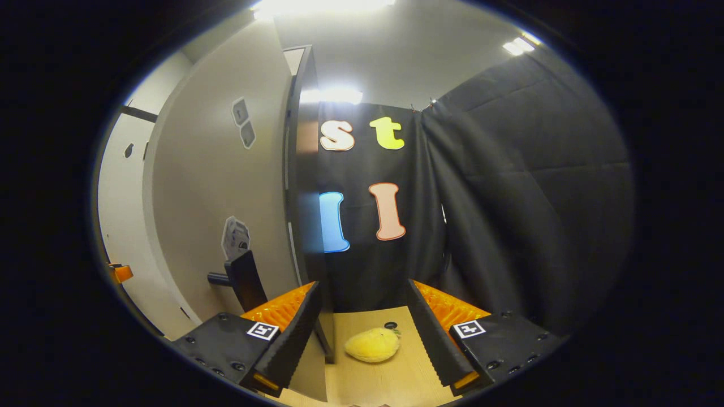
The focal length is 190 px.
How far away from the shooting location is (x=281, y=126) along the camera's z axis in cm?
26.4

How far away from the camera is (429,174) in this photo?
100.8 centimetres

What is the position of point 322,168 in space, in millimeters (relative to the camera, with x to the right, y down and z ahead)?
(-199, -221, 867)

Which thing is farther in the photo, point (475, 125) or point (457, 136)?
point (457, 136)

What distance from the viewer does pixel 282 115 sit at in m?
0.260

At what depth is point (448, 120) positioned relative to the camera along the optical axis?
83.6 centimetres

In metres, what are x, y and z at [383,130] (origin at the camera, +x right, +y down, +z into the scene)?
(0.126, -0.541, 1.025)

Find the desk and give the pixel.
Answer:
[396, 373]

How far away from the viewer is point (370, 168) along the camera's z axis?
942 millimetres

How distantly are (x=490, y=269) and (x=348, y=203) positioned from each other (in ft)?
2.473

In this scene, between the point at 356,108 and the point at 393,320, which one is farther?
the point at 356,108

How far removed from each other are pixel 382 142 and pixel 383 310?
42.07 inches

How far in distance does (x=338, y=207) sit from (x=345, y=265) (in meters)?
0.319

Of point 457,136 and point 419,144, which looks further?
point 419,144

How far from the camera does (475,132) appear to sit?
0.671m

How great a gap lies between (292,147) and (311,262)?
0.900 ft

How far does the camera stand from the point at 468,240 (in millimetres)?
752

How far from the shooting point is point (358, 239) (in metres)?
0.857
